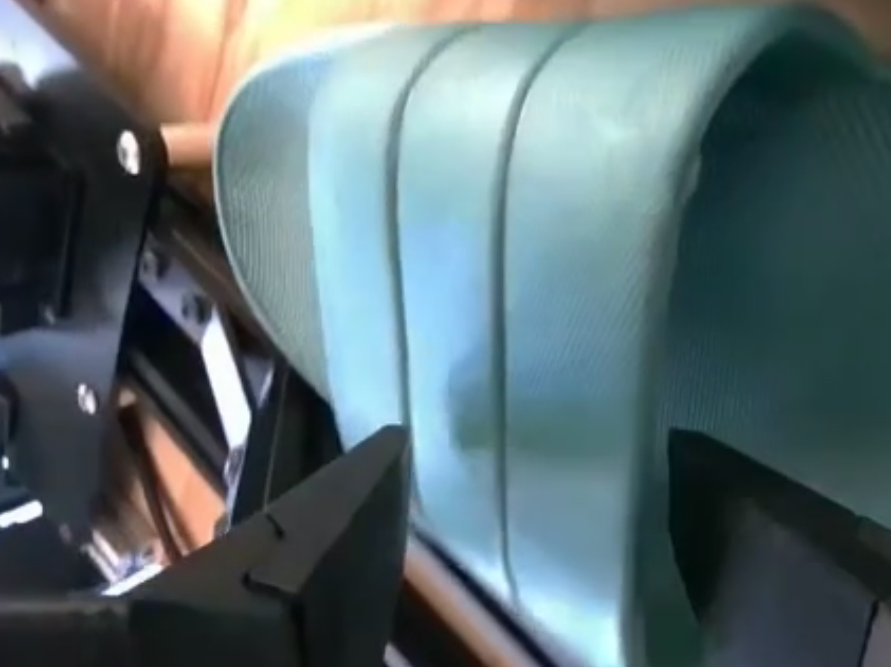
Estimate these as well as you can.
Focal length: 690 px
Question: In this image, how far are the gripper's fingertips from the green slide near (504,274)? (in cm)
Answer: 3.4 cm

